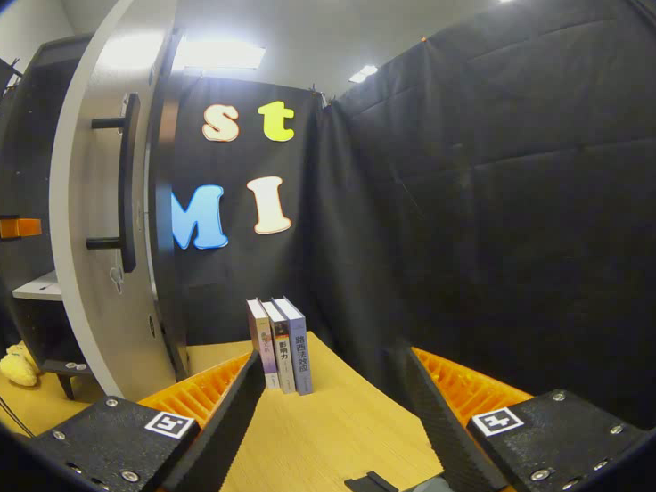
<question>distance from camera to the spot at (394, 46)?</question>
<answer>29.9 inches.</answer>
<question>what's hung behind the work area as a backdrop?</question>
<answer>Black fabric-like sheeting hangs behind it.</answer>
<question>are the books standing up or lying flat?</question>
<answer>standing upright</answer>
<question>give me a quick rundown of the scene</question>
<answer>Wide-angle view from a gripper with two black and orange fingers carrying square markers, over a light wood surface with three books on it. A grey door or panel with a black handle is on the left. Colourful cutout letters, including an s, t, M and I, are up on the dark backdrop.</answer>
<question>the depth at the desk located at (314, 443)?</question>
<answer>7.1 inches.</answer>
